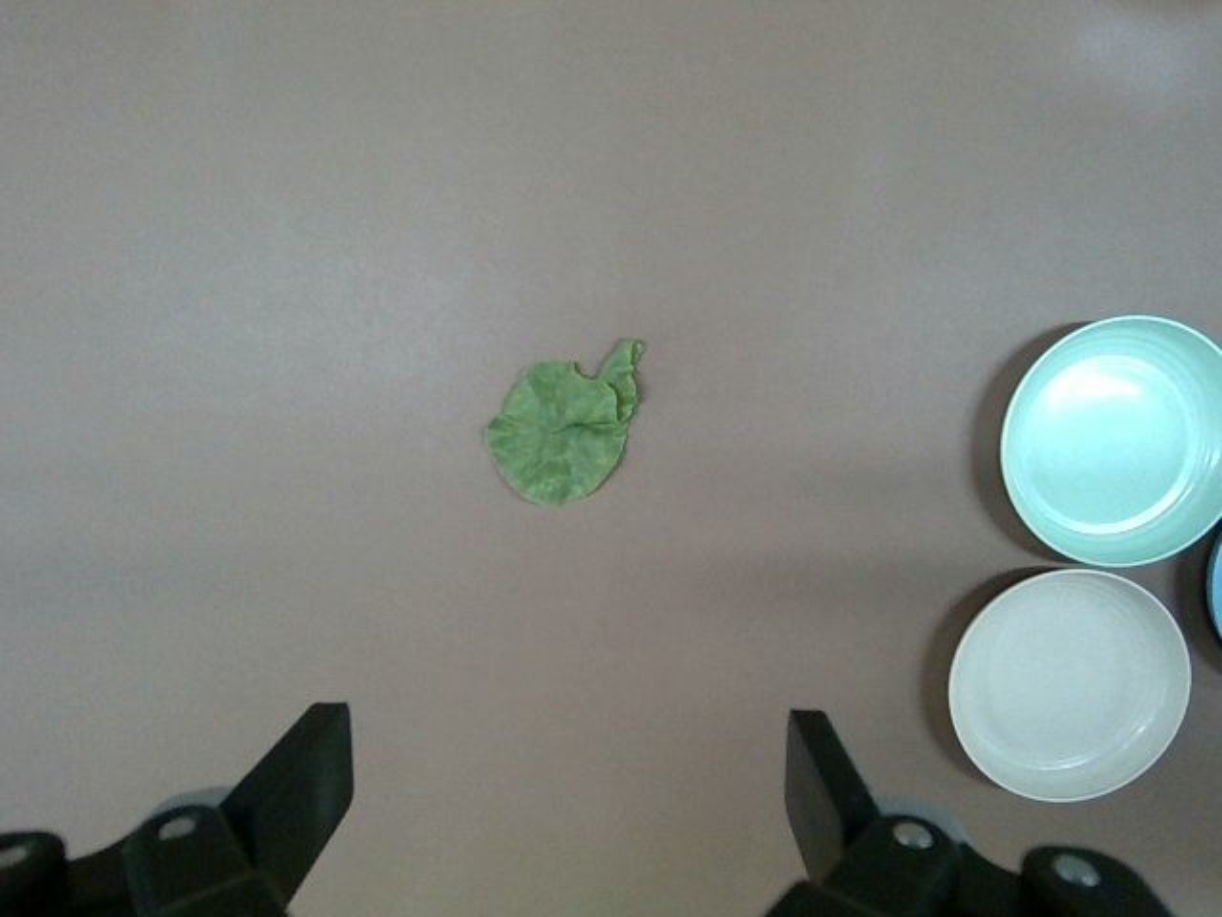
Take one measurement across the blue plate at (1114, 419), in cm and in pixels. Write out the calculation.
Physical span ~ 19.5 cm
Edges: (1111, 319), (1111, 564)
Span in the image = 564 - 319 = 245 px
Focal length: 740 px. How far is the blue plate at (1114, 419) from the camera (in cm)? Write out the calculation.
Depth = focal length * physical span / span in the image = 740 * 19.5 / 245 = 58.9 cm
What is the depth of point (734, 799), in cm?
63.4
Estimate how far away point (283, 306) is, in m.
0.585
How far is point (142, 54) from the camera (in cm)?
56.3
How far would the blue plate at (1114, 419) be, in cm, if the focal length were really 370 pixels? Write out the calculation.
Depth = focal length * physical span / span in the image = 370 * 19.5 / 245 = 29.4 cm
